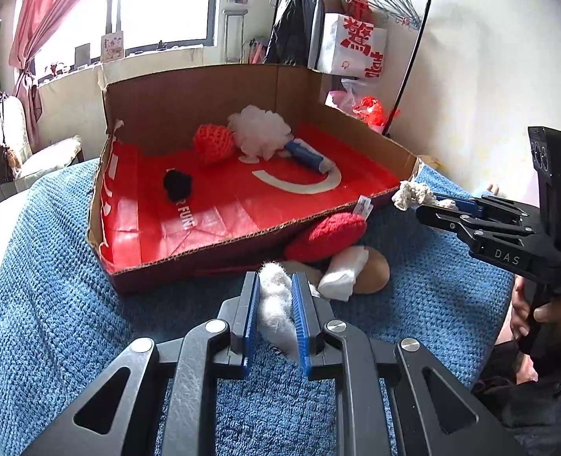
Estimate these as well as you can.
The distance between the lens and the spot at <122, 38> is 105.7 cm.
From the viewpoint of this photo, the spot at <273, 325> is 10.0 cm away.
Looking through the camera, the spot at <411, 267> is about 22.6 cm away.
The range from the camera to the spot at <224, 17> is 127.0 cm.
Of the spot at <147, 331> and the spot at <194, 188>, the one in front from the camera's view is the spot at <147, 331>.
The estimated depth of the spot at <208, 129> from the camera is 29.1 cm.
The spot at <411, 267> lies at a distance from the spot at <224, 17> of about 200.2 cm.
